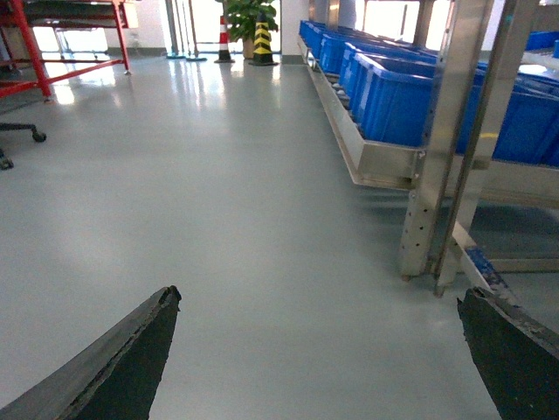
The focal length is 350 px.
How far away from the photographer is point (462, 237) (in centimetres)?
76.1

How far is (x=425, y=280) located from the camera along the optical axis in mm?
937

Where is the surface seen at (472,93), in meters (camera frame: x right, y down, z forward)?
(0.416, -0.274, 0.765)

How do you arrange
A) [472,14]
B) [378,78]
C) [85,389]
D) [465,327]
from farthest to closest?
1. [378,78]
2. [472,14]
3. [465,327]
4. [85,389]

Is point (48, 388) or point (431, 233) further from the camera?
point (431, 233)

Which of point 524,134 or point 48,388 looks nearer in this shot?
point 48,388

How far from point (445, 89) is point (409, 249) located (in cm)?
38.8

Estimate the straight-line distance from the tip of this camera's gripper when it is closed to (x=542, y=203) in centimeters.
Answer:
100.2

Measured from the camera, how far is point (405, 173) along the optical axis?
82.9 cm

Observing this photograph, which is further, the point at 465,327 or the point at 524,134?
the point at 524,134

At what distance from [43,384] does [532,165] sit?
3.247 ft

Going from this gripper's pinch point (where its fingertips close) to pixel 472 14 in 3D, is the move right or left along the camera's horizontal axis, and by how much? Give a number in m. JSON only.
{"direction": "right", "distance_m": 0.322}

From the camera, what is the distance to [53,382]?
0.220 ft

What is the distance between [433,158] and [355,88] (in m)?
0.416

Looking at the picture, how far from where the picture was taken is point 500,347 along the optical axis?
3.24 inches

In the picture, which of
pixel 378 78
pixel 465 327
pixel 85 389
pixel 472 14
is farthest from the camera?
pixel 378 78

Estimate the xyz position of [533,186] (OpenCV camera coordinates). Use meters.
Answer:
(0.605, -0.074, 0.843)

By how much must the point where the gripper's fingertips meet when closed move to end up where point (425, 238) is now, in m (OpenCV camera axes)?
(0.333, 0.028, 0.743)

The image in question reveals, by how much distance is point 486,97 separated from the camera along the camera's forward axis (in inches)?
25.31

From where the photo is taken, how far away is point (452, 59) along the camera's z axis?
0.651 meters

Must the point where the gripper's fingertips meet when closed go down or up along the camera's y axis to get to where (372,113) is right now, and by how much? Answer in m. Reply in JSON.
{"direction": "up", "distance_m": 0.275}

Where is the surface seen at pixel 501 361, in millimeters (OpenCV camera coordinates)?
(52, 34, 83)

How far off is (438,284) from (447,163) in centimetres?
31.7

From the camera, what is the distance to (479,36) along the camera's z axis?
24.45 inches

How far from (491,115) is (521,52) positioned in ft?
0.358

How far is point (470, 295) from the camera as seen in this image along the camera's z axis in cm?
9.5
